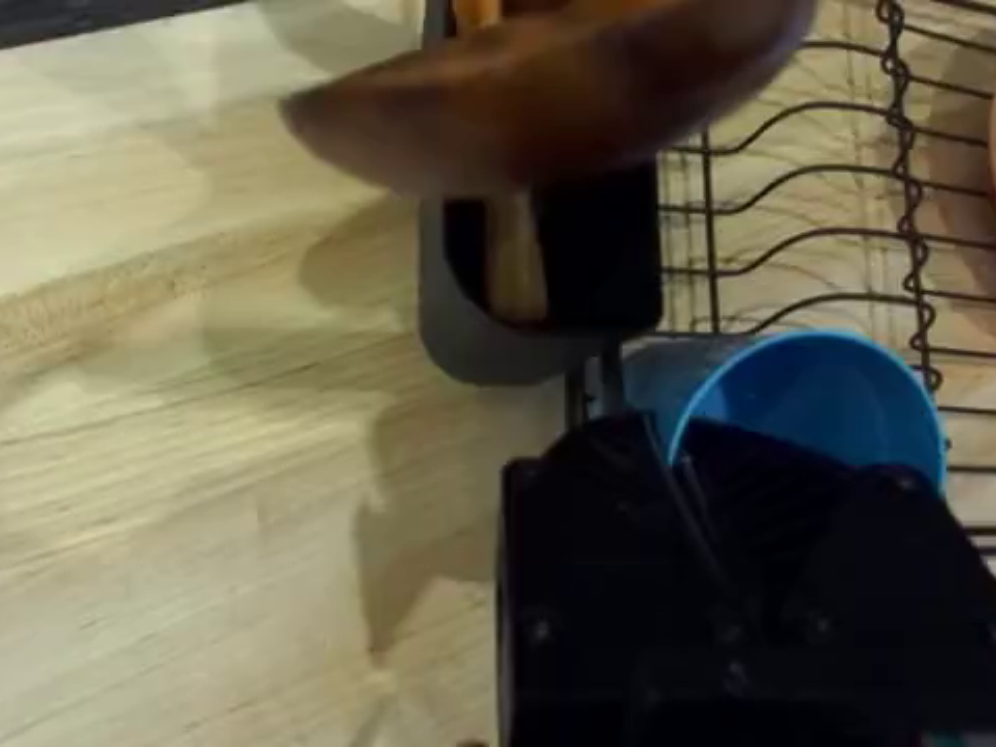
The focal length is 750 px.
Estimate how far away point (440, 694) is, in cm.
27.8
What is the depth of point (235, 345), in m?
0.280
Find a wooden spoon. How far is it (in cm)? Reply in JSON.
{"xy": [552, 94], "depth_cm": 6.3}
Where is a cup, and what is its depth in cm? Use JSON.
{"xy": [801, 405], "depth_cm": 22.9}
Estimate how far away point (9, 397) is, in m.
0.256
